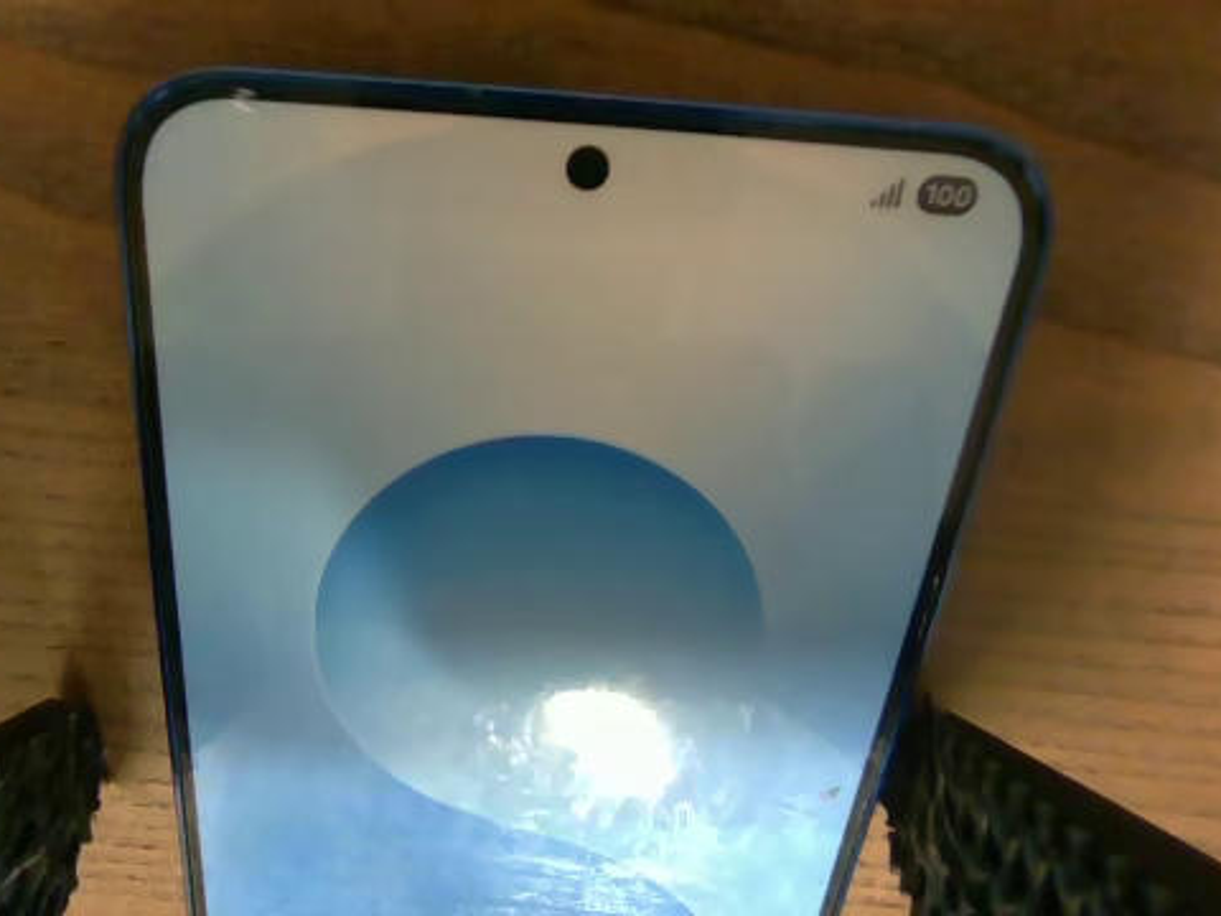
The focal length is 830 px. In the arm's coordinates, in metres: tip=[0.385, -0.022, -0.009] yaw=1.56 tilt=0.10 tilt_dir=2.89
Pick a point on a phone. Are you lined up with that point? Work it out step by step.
Phone: at (576, 344)
Going straight down, the gripper lands at: (491, 751)
Offset right in the image ≈ 0.006 m
Offset up in the image ≈ 0.050 m
Image right, in the arm's axes = (cos(yaw), sin(yaw)) = (cos(1.56), sin(1.56)) = (0.011, 1.000)
Image up, in the arm's axes = (-sin(yaw), cos(yaw)) = (-1.000, 0.011)
Move = offset right × image right + offset up × image up = 0.006 × (0.011, 1.000) + 0.050 × (-1.000, 0.011) = (-0.050, 0.007) m
New position = tip + move = (0.385, -0.022) + (-0.050, 0.007) = (0.335, -0.015) m
Distance to move = √((-0.050)² + 0.007²) = 0.050 m
Lined up (within 0.02 m)? 0.050 ≥ 0.02, so no
